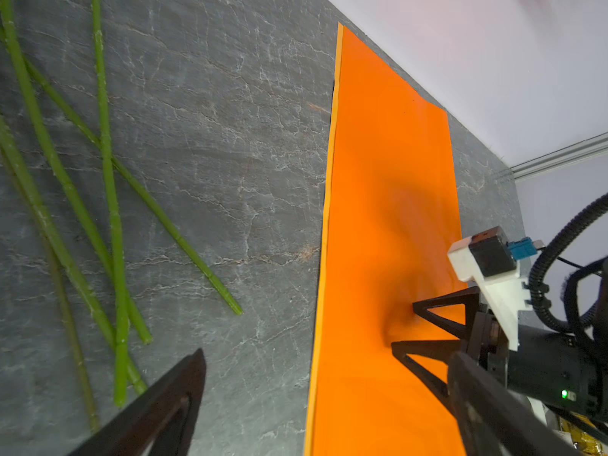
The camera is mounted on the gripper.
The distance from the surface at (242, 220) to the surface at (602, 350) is 11.6 inches.
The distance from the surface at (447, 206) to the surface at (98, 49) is 18.8 inches.
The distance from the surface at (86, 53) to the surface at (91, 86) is 1.0 inches.
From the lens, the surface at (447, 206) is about 17.2 inches away.
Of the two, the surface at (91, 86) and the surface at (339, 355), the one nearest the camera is the surface at (91, 86).
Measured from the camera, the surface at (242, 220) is 9.0 inches away.
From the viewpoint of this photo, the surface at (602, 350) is 7.0 inches away.
